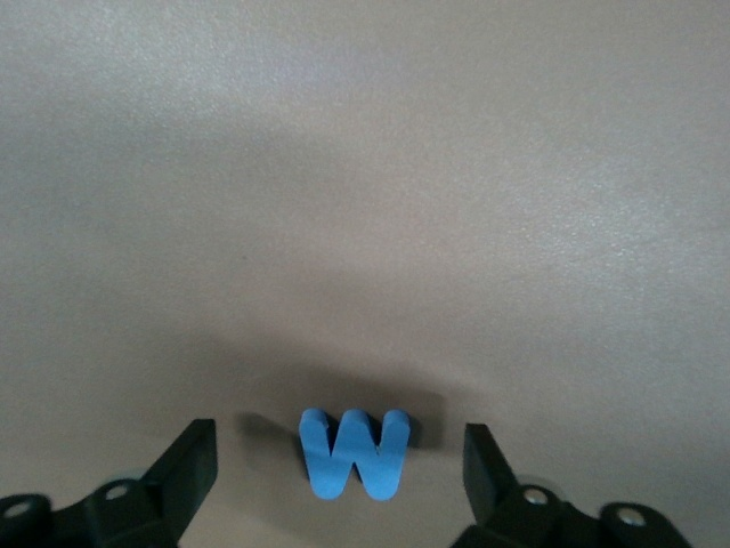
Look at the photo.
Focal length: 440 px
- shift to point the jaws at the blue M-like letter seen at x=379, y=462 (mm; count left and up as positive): [-14, -2]
